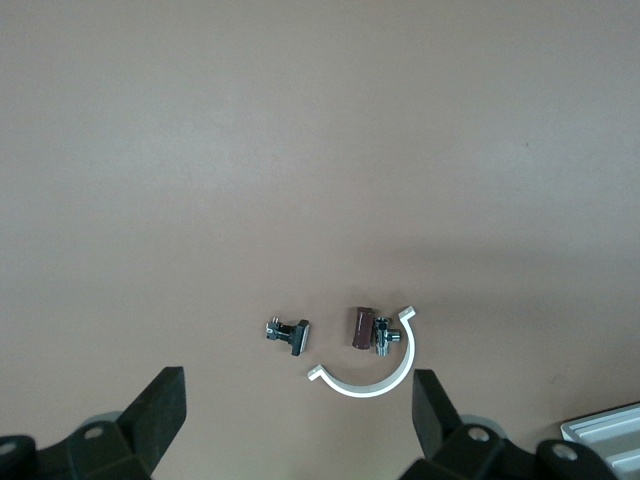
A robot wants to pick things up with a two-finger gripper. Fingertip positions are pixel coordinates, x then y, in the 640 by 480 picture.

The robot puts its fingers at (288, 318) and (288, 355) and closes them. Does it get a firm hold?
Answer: Yes

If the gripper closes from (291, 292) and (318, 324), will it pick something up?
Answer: No

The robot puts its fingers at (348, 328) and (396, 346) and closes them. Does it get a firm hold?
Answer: Yes

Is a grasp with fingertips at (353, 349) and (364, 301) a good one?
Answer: Yes

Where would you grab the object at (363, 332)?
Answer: [[360, 351], [383, 309]]

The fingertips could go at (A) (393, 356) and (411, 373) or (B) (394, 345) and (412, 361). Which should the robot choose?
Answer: A

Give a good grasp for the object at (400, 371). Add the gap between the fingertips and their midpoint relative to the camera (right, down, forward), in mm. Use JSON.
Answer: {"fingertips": [[373, 370], [392, 396]], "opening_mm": 56, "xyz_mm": [99, 228, 632]}

